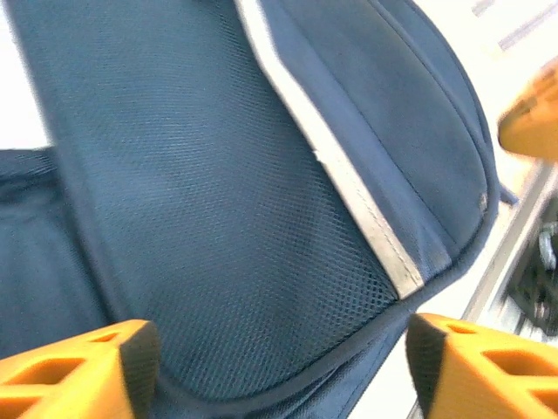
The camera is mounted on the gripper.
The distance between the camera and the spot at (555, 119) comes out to 14 cm.
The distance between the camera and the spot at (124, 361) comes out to 8 cm.
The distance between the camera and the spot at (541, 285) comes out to 37 cm.
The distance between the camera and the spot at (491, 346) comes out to 7 cm.
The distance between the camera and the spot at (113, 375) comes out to 7 cm.
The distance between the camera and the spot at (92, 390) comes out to 7 cm.
